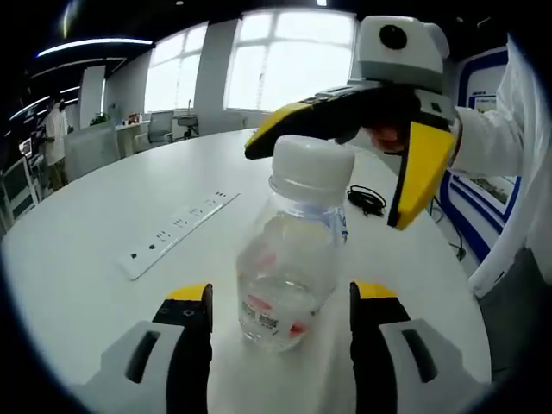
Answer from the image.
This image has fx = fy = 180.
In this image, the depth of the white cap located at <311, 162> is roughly 6 centimeters.
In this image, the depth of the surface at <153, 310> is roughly 14 centimeters.
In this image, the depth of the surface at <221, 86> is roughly 223 centimeters.
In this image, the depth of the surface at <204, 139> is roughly 93 centimeters.
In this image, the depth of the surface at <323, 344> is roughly 14 centimeters.
